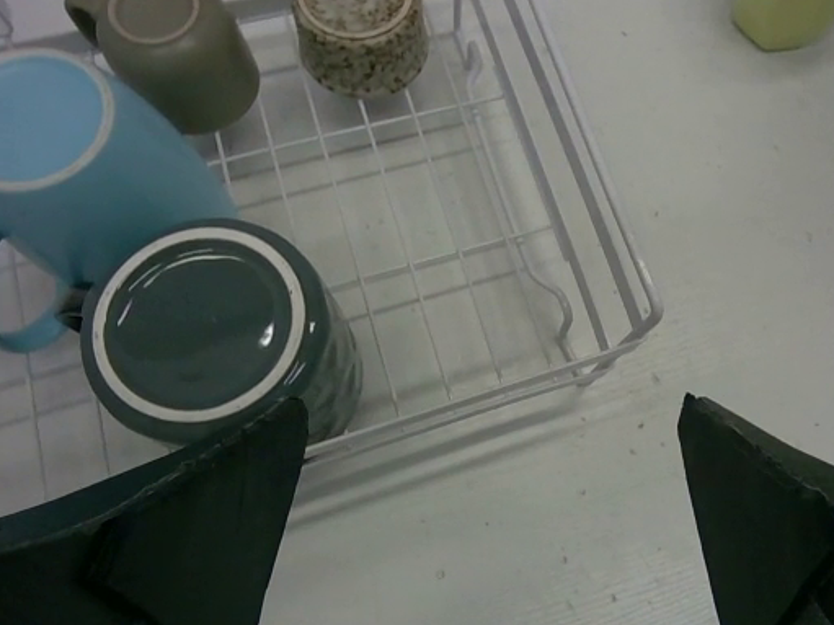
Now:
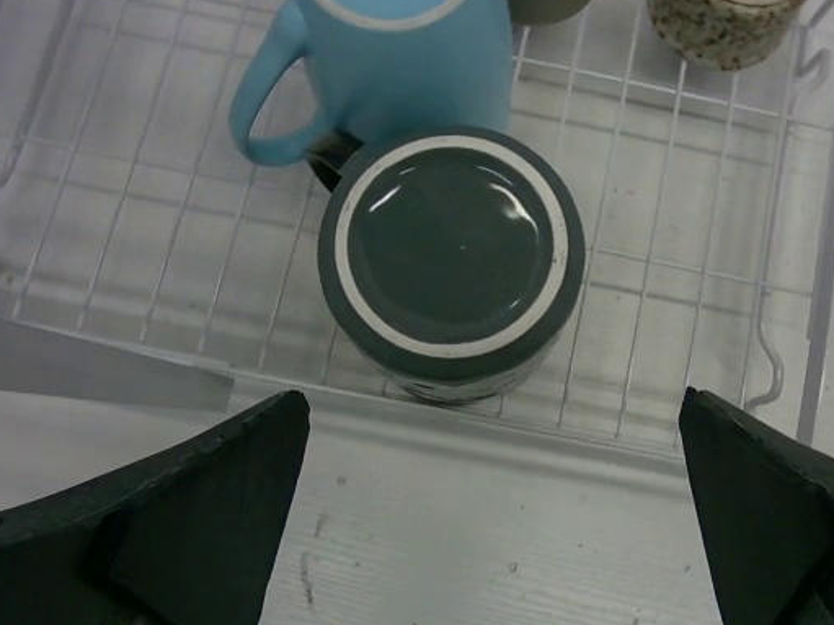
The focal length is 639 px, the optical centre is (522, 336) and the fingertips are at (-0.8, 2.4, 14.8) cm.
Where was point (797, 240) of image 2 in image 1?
[526, 192]
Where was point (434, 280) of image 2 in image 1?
[199, 355]
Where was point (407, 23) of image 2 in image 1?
[69, 170]
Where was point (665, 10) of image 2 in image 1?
[321, 69]
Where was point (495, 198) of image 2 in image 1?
[220, 269]
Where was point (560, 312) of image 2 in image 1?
[317, 330]
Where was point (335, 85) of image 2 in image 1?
[51, 250]
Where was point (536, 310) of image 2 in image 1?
[295, 337]
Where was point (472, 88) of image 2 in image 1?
[177, 202]
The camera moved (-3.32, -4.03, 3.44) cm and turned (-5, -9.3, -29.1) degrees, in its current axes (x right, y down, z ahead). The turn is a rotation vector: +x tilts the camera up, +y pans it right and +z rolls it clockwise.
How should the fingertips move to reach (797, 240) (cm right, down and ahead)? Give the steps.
In image 1: (526, 192)
Lens distortion: small
Corrected for the turn = (526, 192) rotated by (5, 9.3, 29.1) degrees = (715, 178)
Parallax in x = 715 − 797 = -82 px
Pixels from centre = 715 − 522 = 193 px
Depth = (focal length × move right − pixels from centre × move ahead) / parallax = (639 × (-3.32) − 193 × 3.44) / (-82) = (-2121.48 − 663.92) / (-82) = -2785.4 / (-82) = 34.0 cm
Right of the camera = (x − centre x) × depth / focal length = (797 − 522) × 34.0 / 639 = 14.6 cm
Down from the camera = (y − centre y) × depth / focal length = (240 − 336) × 34.0 / 639 = -5.1 cm
From the fingertips = (right, down, depth) − fingertips = (14.6, -5.1, 34.0) − (-0.8, 2.4, 14.8) = (15.4, -7.5, 19.2) cm
Between the fingers? no
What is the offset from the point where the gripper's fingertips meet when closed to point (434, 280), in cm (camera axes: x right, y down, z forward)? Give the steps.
In image 1: (199, 355)
Lens distortion: small
Corrected for the turn = (199, 355) rotated by (5, 9.3, 29.1) degrees = (356, 175)
Parallax in y = 175 − 280 = -105 px
Pixels from centre = 175 − 336 = -161 px
Depth = (focal length × move down − pixels from centre × move ahead) / parallax = (639 × (-4.03) − (-161) × 3.44) / (-105) = (-2575.17 − (-553.84)) / (-105) = -2021.33 / (-105) = 19.3 cm
Right of the camera = (x − centre x) × depth / focal length = (434 − 522) × 19.3 / 639 = -2.7 cm
Down from the camera = (y − centre y) × depth / focal length = (280 − 336) × 19.3 / 639 = -1.7 cm
From the fingertips = (right, down, depth) − fingertips = (-2.7, -1.7, 19.3) − (-0.8, 2.4, 14.8) = (-1.9, -4.1, 4.5) cm
Between the fingers? no
